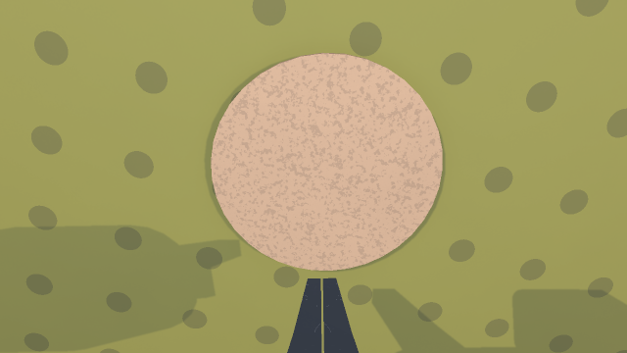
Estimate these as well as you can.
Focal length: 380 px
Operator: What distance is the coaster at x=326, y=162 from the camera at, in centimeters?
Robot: ~16.5 cm
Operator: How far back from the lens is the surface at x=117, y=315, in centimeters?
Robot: ~20.0 cm
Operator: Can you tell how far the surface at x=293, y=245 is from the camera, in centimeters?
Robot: ~18.1 cm
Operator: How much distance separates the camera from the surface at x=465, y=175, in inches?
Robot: ~6.8 in
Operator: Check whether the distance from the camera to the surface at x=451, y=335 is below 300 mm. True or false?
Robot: true
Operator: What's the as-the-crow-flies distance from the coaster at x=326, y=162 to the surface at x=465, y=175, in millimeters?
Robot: ~63 mm
